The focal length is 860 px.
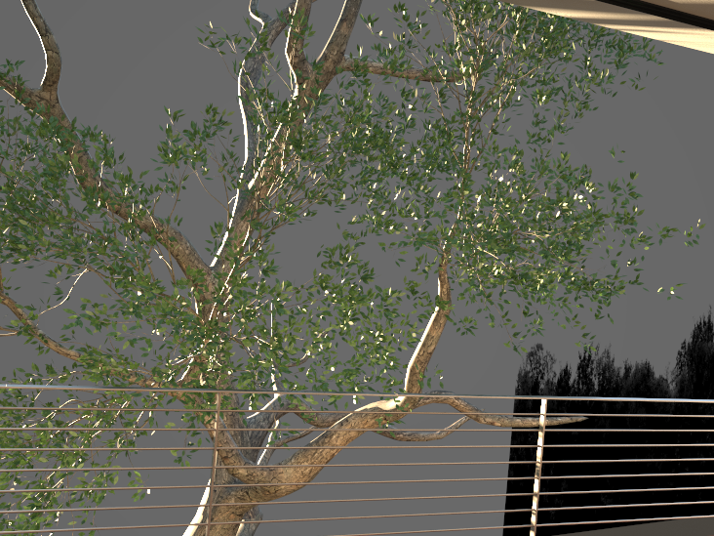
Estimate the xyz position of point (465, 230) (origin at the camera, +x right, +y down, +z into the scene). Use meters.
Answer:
(0.80, -0.27, 6.30)

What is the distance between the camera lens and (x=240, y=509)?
11483 mm

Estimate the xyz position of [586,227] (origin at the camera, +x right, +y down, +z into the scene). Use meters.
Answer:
(2.06, -0.36, 7.56)

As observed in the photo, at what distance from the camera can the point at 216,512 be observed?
11.5m

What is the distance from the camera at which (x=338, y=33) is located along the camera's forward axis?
11.2 metres

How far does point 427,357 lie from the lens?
9.68m

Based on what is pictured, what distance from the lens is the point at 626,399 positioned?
4.52 m

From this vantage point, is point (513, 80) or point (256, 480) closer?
point (513, 80)

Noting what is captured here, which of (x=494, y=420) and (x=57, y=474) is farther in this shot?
(x=494, y=420)

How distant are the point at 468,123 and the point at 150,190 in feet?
9.42

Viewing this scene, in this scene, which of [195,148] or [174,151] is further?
[195,148]

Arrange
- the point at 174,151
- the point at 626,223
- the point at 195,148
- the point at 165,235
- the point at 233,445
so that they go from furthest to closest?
the point at 165,235, the point at 233,445, the point at 195,148, the point at 174,151, the point at 626,223

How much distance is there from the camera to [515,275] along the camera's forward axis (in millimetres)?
6958

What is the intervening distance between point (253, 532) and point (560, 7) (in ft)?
42.2

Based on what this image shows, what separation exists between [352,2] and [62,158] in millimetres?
5906

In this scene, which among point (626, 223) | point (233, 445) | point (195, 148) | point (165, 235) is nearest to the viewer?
point (626, 223)

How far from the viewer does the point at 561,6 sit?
3.73 m

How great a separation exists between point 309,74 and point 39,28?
10.5 feet

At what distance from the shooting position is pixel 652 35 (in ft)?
13.4

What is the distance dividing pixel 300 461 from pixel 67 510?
7.38m

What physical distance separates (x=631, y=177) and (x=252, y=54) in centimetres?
334

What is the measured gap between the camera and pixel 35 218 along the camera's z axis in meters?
7.40

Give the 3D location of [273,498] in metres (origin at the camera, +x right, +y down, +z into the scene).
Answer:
(-1.06, 2.95, 11.23)
